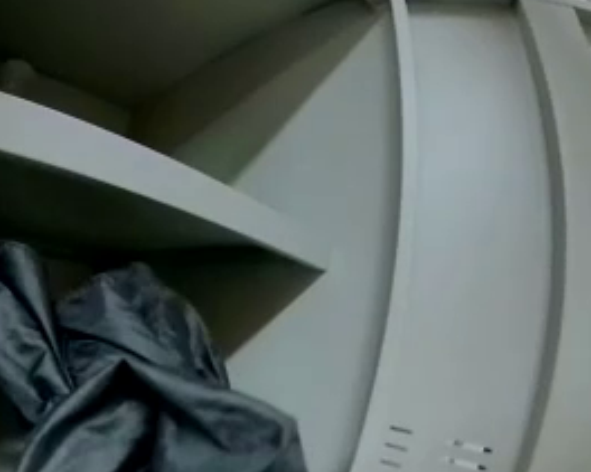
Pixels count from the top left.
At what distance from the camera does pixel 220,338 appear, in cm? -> 27.6
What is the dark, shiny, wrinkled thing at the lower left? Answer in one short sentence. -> It looks like a piece of dark, crumpled fabric, perhaps a jacket or a bag.
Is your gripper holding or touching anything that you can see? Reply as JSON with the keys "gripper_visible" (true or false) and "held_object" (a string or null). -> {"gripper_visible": false, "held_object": null}
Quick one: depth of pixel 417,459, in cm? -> 18.4
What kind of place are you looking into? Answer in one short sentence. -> I am looking into a grey locker or cabinet with a shelf inside.
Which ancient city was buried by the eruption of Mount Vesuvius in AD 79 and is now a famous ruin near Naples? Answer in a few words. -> Pompeii
